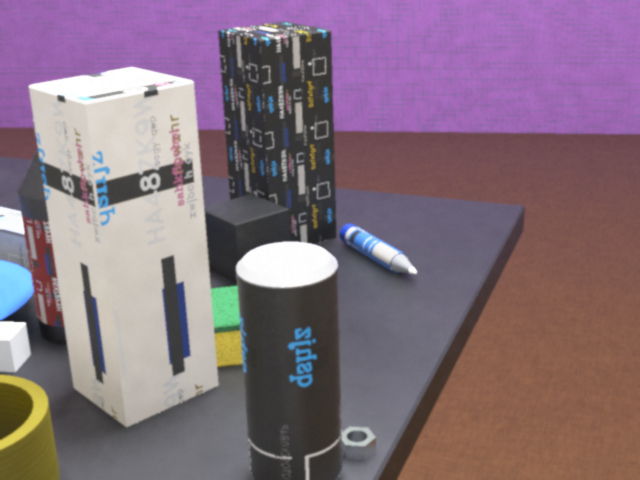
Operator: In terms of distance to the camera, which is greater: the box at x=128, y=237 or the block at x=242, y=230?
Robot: The block, I'd say.
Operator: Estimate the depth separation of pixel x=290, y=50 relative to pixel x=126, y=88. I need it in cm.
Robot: Pixel x=290, y=50 sits 25.1 centimeters further back.
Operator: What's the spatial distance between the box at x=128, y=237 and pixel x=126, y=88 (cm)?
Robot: Around 8.7 centimeters.
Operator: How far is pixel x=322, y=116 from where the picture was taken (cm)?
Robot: I'd say 81.8 centimeters.
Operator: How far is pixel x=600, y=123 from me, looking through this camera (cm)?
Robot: Depth: 378.7 centimeters.
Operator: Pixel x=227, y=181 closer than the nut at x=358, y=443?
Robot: No
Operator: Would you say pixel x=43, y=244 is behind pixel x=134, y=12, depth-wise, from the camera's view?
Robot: No
